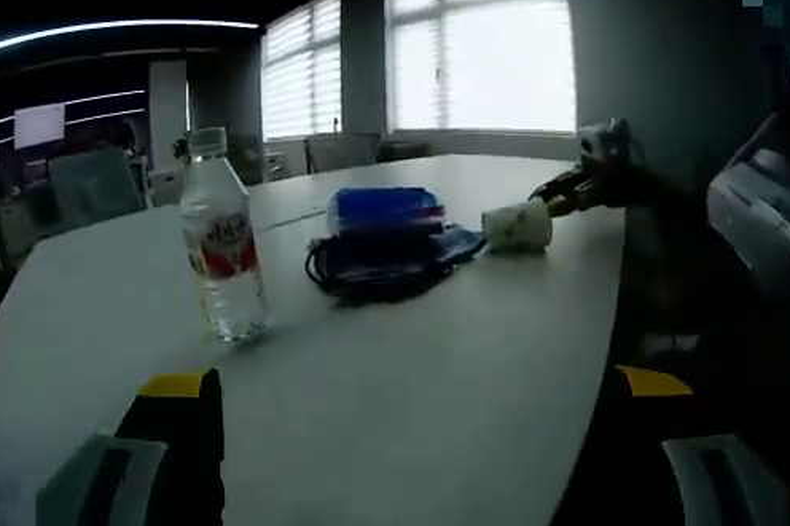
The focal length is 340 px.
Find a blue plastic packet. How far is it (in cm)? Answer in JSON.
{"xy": [386, 209], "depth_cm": 41.8}
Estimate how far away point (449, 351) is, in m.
0.247
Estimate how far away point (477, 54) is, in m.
2.543
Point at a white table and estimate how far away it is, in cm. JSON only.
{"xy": [445, 418], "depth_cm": 17.9}
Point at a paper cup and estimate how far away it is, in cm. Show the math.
Pixel: (518, 225)
Edges: (481, 225), (551, 225)
Size in pixels = 551 - 481 = 70 px
Real size ≈ 9.5 cm
Distance from the camera = focal length · real size / size in pixels = 340 · 9.5 / 70 = 46.1 cm
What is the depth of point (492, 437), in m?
0.161
